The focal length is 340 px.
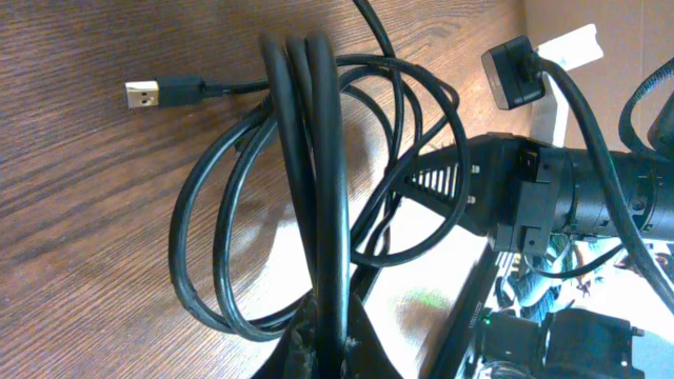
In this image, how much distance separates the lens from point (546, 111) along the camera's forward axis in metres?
0.219

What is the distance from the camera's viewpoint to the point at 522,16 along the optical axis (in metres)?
0.669

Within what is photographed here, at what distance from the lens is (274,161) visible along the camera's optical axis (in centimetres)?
21.8

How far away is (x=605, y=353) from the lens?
33.4 centimetres

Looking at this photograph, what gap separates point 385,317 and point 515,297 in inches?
11.39

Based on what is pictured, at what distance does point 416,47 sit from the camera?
1.156ft

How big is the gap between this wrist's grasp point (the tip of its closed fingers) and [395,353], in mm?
264

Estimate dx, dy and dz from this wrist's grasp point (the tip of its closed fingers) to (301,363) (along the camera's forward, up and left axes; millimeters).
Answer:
(-36, 4, 5)

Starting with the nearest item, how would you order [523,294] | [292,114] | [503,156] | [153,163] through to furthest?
[292,114] → [153,163] → [503,156] → [523,294]

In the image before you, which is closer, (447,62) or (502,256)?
(447,62)

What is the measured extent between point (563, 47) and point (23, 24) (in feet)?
0.904

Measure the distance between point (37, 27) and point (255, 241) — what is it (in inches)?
5.45

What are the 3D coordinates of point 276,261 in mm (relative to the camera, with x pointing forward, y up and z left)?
(218, -46, 39)

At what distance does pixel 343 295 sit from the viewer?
7.1 centimetres

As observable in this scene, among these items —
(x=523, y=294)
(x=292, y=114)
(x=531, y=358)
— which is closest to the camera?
(x=292, y=114)

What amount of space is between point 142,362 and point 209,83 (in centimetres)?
14.4

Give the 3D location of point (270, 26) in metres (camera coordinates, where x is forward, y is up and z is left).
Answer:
(0.216, 0.104, 0.043)

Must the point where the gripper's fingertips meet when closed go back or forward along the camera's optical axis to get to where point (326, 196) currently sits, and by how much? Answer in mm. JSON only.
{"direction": "back", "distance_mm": 24}

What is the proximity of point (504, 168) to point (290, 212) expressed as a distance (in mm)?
140

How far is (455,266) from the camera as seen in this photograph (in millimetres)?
425

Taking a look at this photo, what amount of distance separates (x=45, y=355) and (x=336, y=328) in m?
0.137

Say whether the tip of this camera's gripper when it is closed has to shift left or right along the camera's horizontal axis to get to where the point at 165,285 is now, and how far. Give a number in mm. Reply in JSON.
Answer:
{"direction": "left", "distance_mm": 84}

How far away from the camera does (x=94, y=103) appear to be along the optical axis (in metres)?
0.147

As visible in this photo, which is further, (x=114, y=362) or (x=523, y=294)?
(x=523, y=294)

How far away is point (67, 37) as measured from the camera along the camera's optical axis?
14.1cm

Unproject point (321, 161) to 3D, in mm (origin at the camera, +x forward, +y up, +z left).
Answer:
(72, 6, 3)
